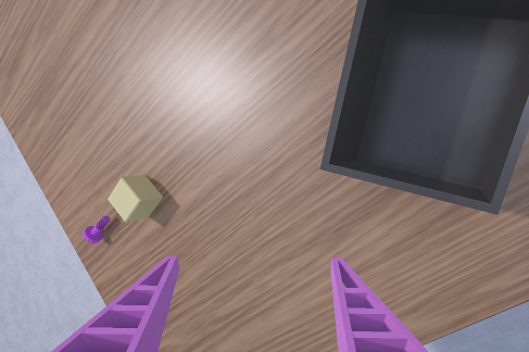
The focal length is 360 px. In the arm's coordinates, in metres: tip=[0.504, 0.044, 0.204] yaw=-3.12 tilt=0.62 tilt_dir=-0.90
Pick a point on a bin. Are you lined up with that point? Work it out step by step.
Bin: at (448, 72)
Spot straight below the gripper: (381, 189)
Offset right in the image ~ 0.048 m
Offset up in the image ~ 0.096 m
Image right, in the arm's axes = (cos(yaw), sin(yaw)) = (cos(-3.12), sin(-3.12)) = (-1.000, -0.022)
Image up, in the arm's axes = (-sin(yaw), cos(yaw)) = (0.022, -1.000)
Move = offset right * image right + offset up * image up = 0.048 * (-1.000, -0.022) + 0.096 * (0.022, -1.000) = (-0.046, -0.097) m
New position = tip + move = (0.504, 0.044) + (-0.046, -0.097) = (0.458, -0.053) m
Length of the move = sqrt((-0.046)**2 + (-0.097)**2) = 0.107 m
Lined up (within 0.02 m)? 0.107 >= 0.02, so no
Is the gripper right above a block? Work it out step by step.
Block: at (135, 198)
Spot straight below the gripper: (381, 189)
Offset right in the image ~ -0.260 m
Offset up in the image ~ -0.018 m
Image right, in the arm's axes = (cos(yaw), sin(yaw)) = (cos(-3.12), sin(-3.12)) = (-1.000, -0.022)
Image up, in the arm's axes = (-sin(yaw), cos(yaw)) = (0.022, -1.000)
Move = offset right * image right + offset up * image up = -0.260 * (-1.000, -0.022) + (-0.018) * (0.022, -1.000) = (0.260, 0.024) m
New position = tip + move = (0.504, 0.044) + (0.260, 0.024) = (0.764, 0.068) m
Length of the move = sqrt(0.260**2 + 0.024**2) = 0.261 m
Lined up (within 0.02 m)? 0.261 >= 0.02, so no
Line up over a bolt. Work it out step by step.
Bolt: at (96, 231)
Spot straight below the gripper: (381, 189)
Offset right in the image ~ -0.357 m
Offset up in the image ~ -0.071 m
Image right, in the arm's axes = (cos(yaw), sin(yaw)) = (cos(-3.12), sin(-3.12)) = (-1.000, -0.022)
Image up, in the arm's axes = (-sin(yaw), cos(yaw)) = (0.022, -1.000)
Move = offset right * image right + offset up * image up = -0.357 * (-1.000, -0.022) + (-0.071) * (0.022, -1.000) = (0.355, 0.079) m
New position = tip + move = (0.504, 0.044) + (0.355, 0.079) = (0.859, 0.123) m
Length of the move = sqrt(0.355**2 + 0.079**2) = 0.364 m
Already lined up (within 0.02 m)? 0.364 >= 0.02, so no
